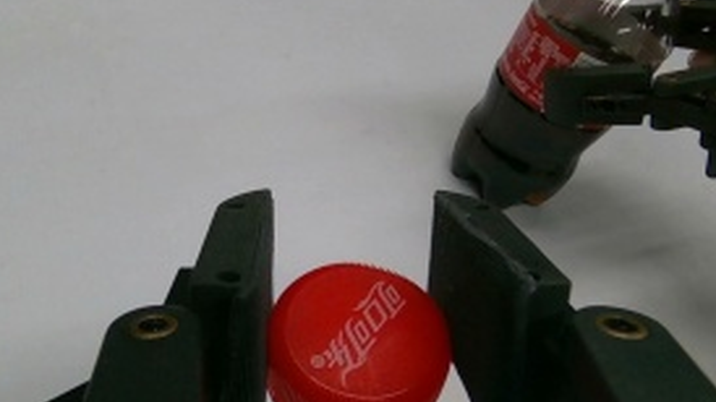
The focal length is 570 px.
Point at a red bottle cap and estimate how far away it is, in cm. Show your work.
Pixel: (359, 356)
Opposite edges: (271, 353), (449, 362)
Apparent size = √((449 - 271)² + (362 - 353)²) = 178 px
True size ≈ 2.9 cm
Distance from the camera = focal length · true size / apparent size = 570 · 2.9 / 178 = 9.3 cm
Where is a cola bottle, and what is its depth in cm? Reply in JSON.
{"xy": [531, 58], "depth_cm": 25.4}
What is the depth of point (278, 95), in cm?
31.7
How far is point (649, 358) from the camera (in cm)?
6.7
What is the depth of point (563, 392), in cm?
7.7
